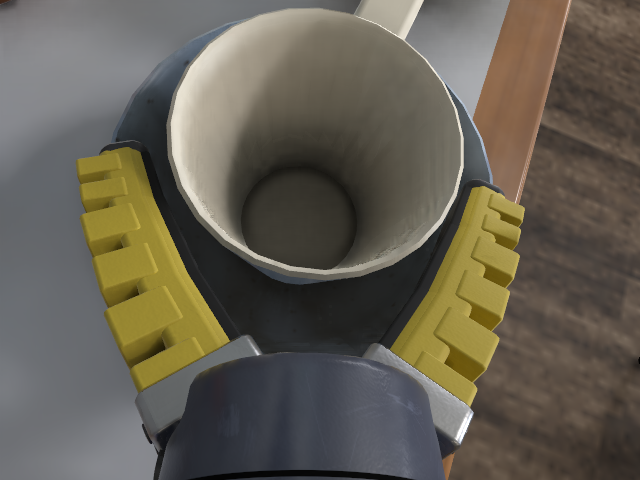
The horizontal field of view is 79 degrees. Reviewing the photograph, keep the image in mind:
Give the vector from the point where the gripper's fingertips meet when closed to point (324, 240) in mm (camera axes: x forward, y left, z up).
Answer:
(61, -5, -12)

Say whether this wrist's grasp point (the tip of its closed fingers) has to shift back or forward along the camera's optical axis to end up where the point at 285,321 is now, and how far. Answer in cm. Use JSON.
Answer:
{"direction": "forward", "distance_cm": 3.8}

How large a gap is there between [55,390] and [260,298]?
0.299 feet

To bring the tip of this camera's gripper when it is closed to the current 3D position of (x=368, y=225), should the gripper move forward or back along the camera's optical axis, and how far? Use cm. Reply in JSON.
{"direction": "forward", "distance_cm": 4.8}

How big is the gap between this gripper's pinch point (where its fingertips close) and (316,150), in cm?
6.2

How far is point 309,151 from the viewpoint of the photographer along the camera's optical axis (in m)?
0.178

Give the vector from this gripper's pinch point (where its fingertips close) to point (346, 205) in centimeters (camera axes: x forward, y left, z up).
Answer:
(6.7, -1.6, 0.5)

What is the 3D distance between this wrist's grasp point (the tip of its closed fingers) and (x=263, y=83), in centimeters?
4.5

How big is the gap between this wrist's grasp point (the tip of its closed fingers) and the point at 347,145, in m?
0.053

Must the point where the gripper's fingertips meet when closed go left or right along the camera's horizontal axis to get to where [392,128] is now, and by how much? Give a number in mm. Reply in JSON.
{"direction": "right", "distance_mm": 29}

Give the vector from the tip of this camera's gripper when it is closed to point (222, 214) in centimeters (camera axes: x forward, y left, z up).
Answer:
(1.6, 3.1, -0.3)

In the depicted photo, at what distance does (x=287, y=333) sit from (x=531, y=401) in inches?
42.90

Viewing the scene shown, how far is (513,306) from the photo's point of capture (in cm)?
106.5

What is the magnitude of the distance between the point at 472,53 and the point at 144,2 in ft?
0.605

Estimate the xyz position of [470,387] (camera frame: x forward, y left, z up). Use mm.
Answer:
(75, -29, -28)

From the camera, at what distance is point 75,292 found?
0.170 meters

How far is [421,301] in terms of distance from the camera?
9.0 cm

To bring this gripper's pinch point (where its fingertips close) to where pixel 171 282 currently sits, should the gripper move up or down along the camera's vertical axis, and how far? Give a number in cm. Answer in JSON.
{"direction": "down", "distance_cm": 2.1}

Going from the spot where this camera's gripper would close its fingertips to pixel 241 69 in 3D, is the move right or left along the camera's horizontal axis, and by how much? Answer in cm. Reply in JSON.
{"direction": "left", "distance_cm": 2.1}

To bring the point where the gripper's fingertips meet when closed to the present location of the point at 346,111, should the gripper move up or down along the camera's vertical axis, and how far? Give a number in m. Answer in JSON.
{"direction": "up", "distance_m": 0.037}
